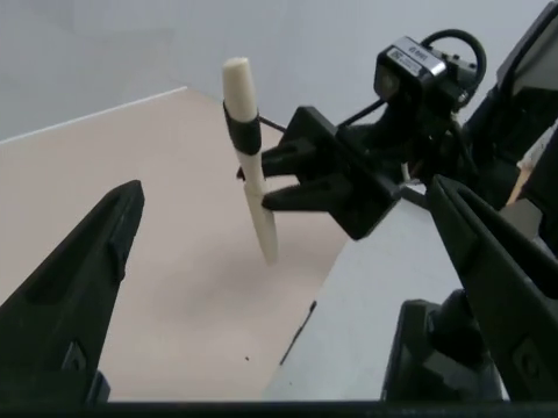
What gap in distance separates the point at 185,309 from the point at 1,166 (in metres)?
0.409

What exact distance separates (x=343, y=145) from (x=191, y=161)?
1.692ft

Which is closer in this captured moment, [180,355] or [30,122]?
[180,355]

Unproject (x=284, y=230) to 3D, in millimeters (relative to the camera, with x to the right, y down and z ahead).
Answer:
(8, 39, 696)

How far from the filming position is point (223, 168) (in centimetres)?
80.3

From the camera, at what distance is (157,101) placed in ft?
3.235

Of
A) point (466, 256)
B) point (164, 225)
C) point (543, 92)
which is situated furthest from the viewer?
point (164, 225)

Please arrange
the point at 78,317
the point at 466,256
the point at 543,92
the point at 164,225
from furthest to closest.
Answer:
the point at 164,225 → the point at 543,92 → the point at 466,256 → the point at 78,317

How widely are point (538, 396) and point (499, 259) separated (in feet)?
0.103

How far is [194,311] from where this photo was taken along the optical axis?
0.495m

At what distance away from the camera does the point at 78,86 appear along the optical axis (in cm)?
78.0

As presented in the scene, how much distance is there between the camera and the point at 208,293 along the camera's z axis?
526 millimetres

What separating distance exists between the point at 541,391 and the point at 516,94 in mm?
350

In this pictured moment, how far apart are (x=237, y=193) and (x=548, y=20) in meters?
0.531

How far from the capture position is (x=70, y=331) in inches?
3.02

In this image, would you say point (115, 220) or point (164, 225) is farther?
point (164, 225)

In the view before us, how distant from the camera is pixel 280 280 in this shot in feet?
1.953

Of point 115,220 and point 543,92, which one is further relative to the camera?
point 543,92

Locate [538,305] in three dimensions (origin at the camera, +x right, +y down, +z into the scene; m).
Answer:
(0.055, 0.021, 0.083)

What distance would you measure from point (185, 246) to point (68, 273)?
1.673ft

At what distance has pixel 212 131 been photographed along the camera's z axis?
93.2cm

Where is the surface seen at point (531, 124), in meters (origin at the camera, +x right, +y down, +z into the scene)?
(0.233, -0.078, 0.363)

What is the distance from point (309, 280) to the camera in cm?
61.5
